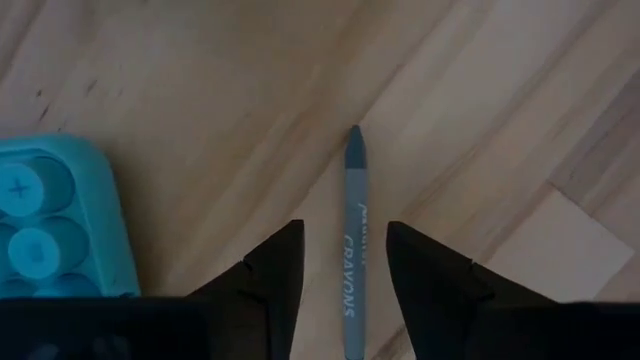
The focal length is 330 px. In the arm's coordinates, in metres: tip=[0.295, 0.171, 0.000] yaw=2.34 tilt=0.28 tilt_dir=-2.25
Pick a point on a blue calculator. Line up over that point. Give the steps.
Blue calculator: pixel (50, 230)
Going straight down, the gripper lands at: (351, 234)
Error right in the picture ~ -0.090 m
Error up in the picture ~ 0.006 m
Picture right, in the arm's axes = (cos(yaw), sin(yaw)) = (cos(2.34), sin(2.34)) = (-0.696, 0.718)
Picture up, in the arm's axes = (-sin(yaw), cos(yaw)) = (-0.718, -0.696)
Move = error right * picture right + error up * picture up = -0.090 * (-0.696, 0.718) + 0.006 * (-0.718, -0.696) = (0.058, -0.069) m
Target = tip + move = (0.295, 0.171) + (0.058, -0.069) = (0.353, 0.102) m
Distance to move = sqrt(0.058**2 + (-0.069)**2) = 0.090 m
Lined up to begin with (within 0.02 m)? 0.090 >= 0.02, so no
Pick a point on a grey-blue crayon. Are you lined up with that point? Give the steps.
Grey-blue crayon: pixel (356, 240)
Going straight down, the gripper lands at: (351, 234)
Error right in the picture ~ 0.002 m
Error up in the picture ~ -0.002 m
Picture right, in the arm's axes = (cos(yaw), sin(yaw)) = (cos(2.34), sin(2.34)) = (-0.696, 0.718)
Picture up, in the arm's axes = (-sin(yaw), cos(yaw)) = (-0.718, -0.696)
Move = error right * picture right + error up * picture up = 0.002 * (-0.696, 0.718) + (-0.002) * (-0.718, -0.696) = (0.000, 0.003) m
Target = tip + move = (0.295, 0.171) + (0.000, 0.003) = (0.295, 0.174) m
Distance to move = sqrt(0.000**2 + 0.003**2) = 0.003 m
Lined up (within 0.02 m)? 0.003 < 0.02, so yes
